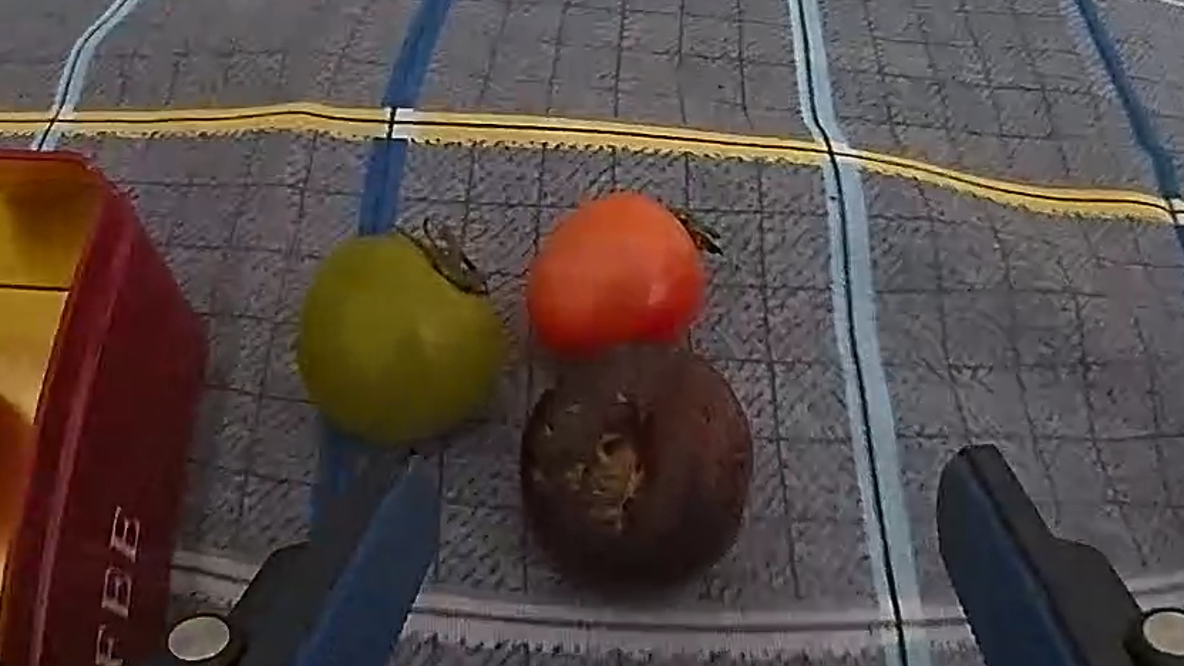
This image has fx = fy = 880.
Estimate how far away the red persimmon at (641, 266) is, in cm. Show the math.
True size ≈ 3.4 cm
Edge pixels: (527, 287), (706, 255)
Apparent size = √((706 − 527)² + (287 − 255)²) = 182 px
Distance = focal length × true size / apparent size = 880 × 3.4 / 182 = 16.4 cm
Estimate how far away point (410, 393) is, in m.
0.14
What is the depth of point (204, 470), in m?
0.15
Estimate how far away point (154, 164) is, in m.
0.19
